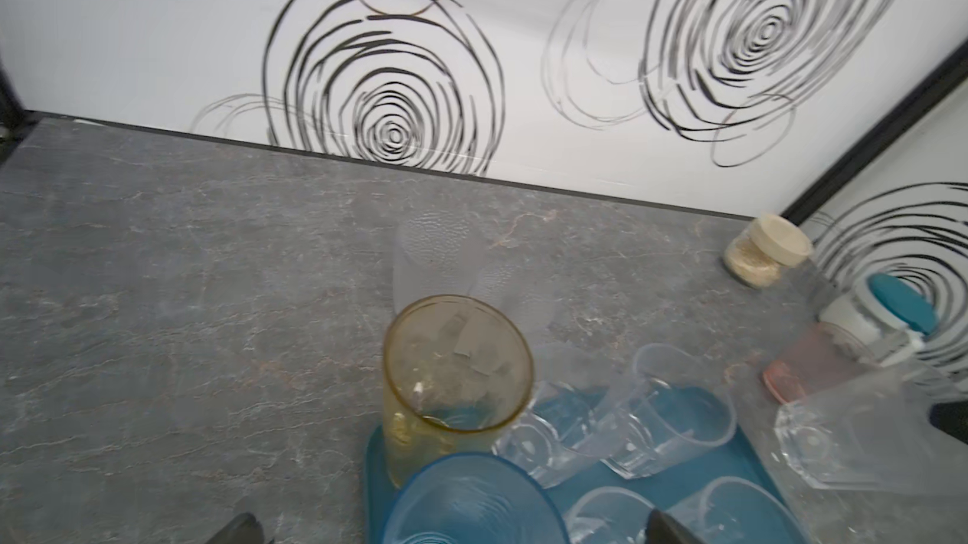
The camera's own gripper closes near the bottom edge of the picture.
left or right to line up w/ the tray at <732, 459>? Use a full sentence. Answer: The side of the gripper that the tray at <732, 459> is on is the right.
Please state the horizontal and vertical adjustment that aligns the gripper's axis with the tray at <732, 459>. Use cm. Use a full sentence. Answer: The alignment correction needed for the tray at <732, 459> in gripper coordinates is 27.8cm right and 21.7cm down.
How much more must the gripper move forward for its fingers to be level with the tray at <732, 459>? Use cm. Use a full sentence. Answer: The approach depth from the fingertips to the tray at <732, 459> is about 22.3cm.
